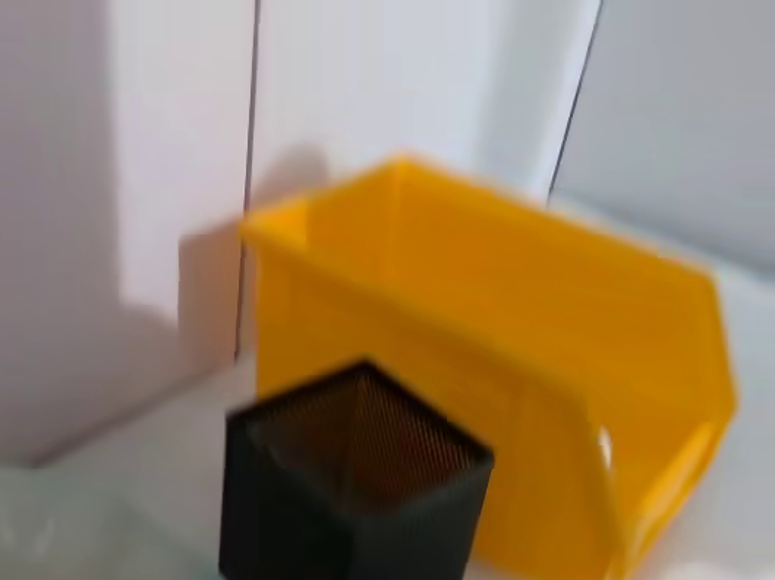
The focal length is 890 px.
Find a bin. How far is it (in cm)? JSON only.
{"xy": [561, 340], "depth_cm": 48.4}
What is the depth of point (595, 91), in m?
0.752
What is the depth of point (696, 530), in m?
0.457
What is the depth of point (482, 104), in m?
0.641
